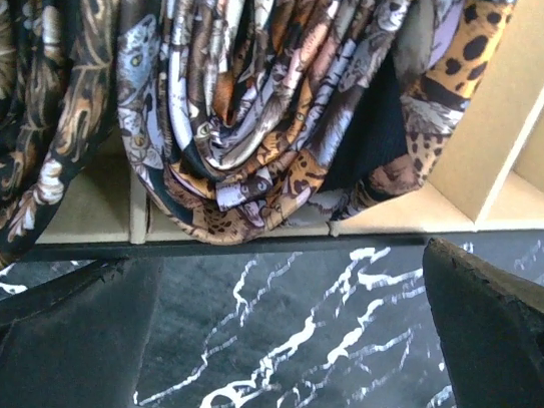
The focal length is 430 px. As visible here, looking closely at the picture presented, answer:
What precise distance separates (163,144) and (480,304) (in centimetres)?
8.3

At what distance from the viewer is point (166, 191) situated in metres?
0.103

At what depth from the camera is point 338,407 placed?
0.296 meters

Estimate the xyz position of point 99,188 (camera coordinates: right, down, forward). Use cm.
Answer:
(-5.0, -0.5, 13.0)

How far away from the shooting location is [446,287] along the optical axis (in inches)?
4.90

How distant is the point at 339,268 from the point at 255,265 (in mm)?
44

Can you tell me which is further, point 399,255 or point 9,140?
point 399,255

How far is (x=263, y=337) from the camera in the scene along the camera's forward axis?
23.2 cm

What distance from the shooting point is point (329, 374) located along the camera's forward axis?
0.269 metres

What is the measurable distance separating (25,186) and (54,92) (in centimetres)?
2.3

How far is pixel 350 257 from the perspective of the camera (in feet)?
0.705

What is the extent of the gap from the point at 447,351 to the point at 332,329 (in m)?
0.124

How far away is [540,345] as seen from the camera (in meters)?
0.076

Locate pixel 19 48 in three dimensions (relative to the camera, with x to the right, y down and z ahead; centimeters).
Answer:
(-5.4, -3.3, 9.4)

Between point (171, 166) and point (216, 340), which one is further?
point (216, 340)

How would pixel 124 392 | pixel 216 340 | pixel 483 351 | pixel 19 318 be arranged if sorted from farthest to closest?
1. pixel 216 340
2. pixel 124 392
3. pixel 483 351
4. pixel 19 318

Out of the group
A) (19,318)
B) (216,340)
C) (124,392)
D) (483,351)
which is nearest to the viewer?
(19,318)

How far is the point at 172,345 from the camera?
0.711ft

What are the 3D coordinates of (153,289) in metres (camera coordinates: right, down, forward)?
(-0.039, 0.028, 0.146)

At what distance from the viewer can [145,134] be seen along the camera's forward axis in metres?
0.095

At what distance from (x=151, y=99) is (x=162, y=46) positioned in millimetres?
11

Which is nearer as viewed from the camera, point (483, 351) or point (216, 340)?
point (483, 351)

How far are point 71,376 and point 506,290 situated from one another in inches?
3.73
